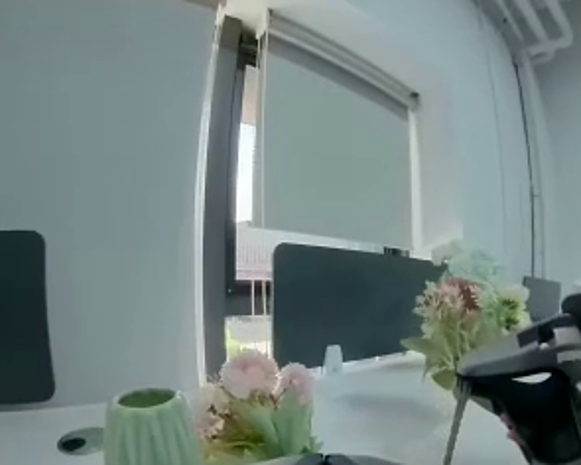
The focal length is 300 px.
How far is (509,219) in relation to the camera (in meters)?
1.333

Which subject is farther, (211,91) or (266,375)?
(211,91)

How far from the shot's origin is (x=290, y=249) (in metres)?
0.528

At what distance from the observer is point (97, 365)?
48.7 centimetres

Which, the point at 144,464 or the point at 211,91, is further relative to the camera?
the point at 211,91

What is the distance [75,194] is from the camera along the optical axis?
0.533m

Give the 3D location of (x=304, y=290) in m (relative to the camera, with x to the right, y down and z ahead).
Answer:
(0.024, 0.104, 0.533)

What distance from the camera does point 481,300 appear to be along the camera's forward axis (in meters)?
0.258

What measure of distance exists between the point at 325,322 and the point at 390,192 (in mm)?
700

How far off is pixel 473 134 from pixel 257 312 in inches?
45.43

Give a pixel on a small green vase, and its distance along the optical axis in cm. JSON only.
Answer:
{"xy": [148, 442], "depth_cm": 10.3}

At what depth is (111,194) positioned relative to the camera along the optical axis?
0.568 m

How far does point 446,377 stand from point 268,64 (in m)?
0.924

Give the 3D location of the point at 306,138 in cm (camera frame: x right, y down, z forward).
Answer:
(4.4, -27.8, 90.0)

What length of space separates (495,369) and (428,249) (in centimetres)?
98.6

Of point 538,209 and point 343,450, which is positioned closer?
point 343,450

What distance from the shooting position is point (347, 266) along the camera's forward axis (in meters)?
0.583

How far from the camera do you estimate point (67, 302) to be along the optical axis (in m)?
0.486
